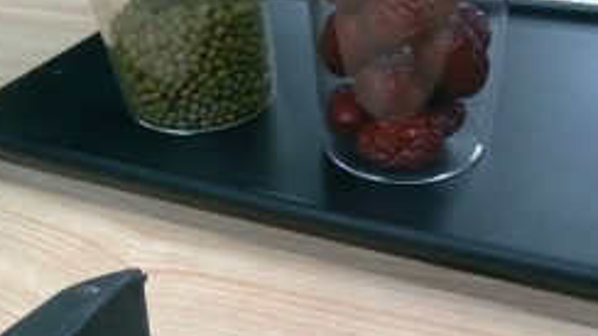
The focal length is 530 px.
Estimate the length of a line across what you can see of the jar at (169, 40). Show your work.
Real span ≈ 6.0 cm
Edge pixels: (107, 48), (268, 29)
Span in the image = √((268 - 107)² + (48 - 29)²) = 162 px
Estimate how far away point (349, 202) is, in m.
0.178
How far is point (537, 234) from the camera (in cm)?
16.5
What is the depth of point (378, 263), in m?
0.169
